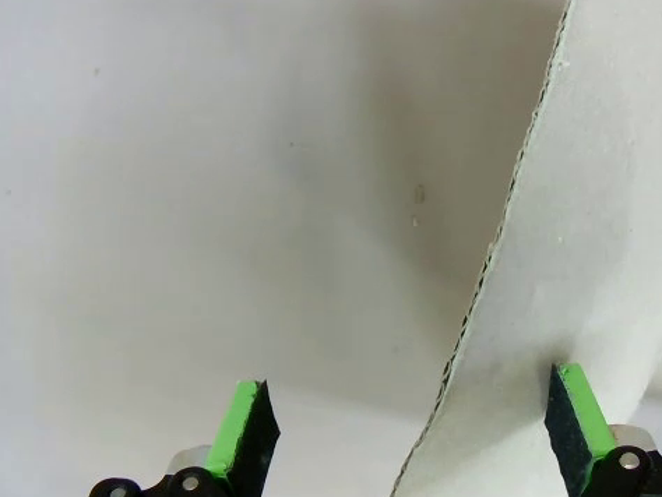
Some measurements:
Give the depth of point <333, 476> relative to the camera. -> 31.6 centimeters
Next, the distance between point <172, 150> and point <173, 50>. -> 5.4 centimeters
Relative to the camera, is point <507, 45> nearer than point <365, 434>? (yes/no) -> yes
